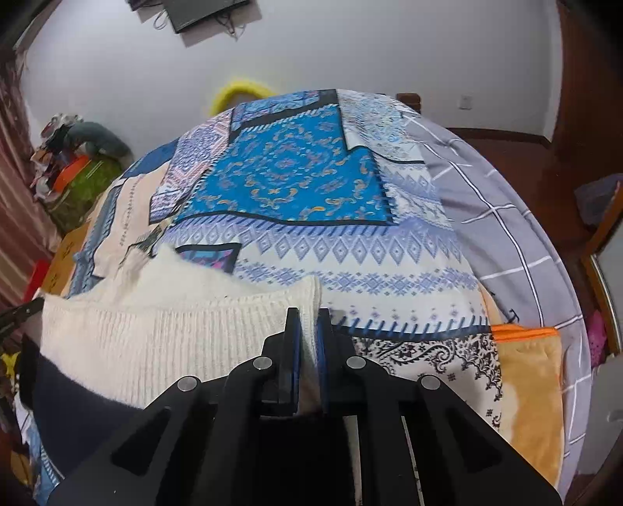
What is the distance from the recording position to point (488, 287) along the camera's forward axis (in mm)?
201

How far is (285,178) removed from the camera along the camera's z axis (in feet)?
0.967

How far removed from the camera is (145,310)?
0.145 metres

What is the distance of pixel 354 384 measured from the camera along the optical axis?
6.9 cm

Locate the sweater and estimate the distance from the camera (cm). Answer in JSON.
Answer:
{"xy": [156, 339], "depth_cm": 13.0}

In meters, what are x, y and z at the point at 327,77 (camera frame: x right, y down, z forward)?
(0.117, -0.910, 0.954)

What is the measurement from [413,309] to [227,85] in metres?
1.320

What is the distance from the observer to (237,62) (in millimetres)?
868

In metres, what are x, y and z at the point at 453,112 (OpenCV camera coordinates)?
(0.880, -0.865, 1.025)

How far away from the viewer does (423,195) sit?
9.78 inches

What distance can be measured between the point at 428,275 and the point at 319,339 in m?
0.136

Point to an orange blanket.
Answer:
(526, 389)

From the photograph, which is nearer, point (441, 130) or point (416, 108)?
point (441, 130)

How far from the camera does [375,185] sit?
0.813 feet

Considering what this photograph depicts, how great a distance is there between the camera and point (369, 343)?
15.7cm

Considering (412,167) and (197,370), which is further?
(412,167)

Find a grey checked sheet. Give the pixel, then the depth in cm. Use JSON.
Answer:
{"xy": [506, 218], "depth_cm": 20.8}

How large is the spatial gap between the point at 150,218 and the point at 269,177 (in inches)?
10.79

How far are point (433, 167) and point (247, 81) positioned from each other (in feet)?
3.743
